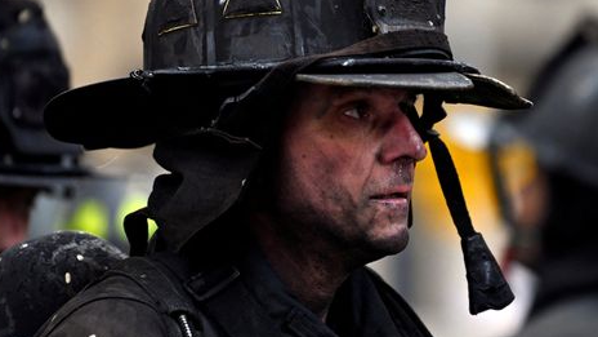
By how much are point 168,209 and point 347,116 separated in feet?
1.33

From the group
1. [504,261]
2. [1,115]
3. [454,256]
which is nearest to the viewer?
[1,115]

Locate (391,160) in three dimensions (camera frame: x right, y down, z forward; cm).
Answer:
(18, -1, 719)

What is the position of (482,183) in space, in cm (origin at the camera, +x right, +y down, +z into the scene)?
(85, 7, 1719)

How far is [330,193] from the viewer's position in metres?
7.12

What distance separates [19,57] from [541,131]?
3410 mm

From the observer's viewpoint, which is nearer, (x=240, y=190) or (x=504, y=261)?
(x=240, y=190)

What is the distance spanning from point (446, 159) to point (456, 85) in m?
0.78

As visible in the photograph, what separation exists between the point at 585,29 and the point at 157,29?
640cm

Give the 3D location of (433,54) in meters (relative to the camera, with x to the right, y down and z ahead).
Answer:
(0.26, -0.22, 7.18)

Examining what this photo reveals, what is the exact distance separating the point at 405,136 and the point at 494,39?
160 feet

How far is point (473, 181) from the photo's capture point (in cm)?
1719

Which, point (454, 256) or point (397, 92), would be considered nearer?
point (397, 92)

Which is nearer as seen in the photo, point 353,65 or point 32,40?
point 353,65

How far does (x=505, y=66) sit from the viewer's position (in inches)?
2191

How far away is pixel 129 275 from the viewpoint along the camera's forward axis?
22.4 feet

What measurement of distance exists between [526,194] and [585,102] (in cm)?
43

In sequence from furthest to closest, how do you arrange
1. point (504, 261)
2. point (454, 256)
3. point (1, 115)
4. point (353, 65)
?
1. point (454, 256)
2. point (504, 261)
3. point (1, 115)
4. point (353, 65)

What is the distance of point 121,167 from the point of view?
26.3 metres

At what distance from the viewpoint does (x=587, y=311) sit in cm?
1175

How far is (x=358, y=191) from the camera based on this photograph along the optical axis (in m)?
7.13

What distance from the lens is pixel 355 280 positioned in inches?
299

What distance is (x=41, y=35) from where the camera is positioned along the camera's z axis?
10066 mm
